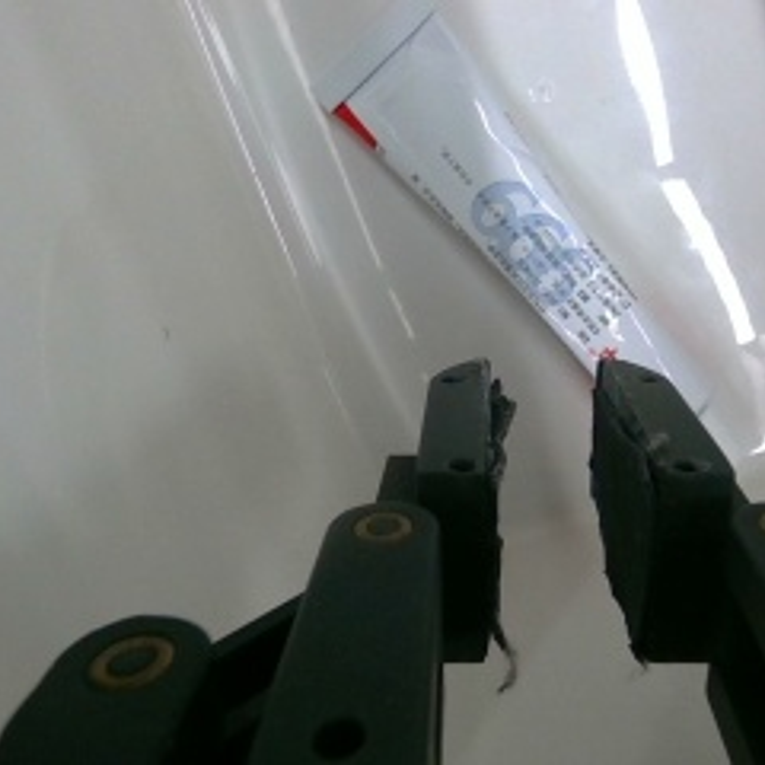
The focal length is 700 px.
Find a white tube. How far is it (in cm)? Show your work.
Pixel: (403, 87)
Endpoints: (364, 42), (690, 368)
Size in pixels = √((690 − 364)² + (368 − 42)²) = 461 px
Physical size ≈ 11.3 cm
Distance = focal length × physical size / size in pixels = 700 × 11.3 / 461 = 17.2 cm
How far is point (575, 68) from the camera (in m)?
0.163
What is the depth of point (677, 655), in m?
0.081
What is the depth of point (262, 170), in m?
0.171
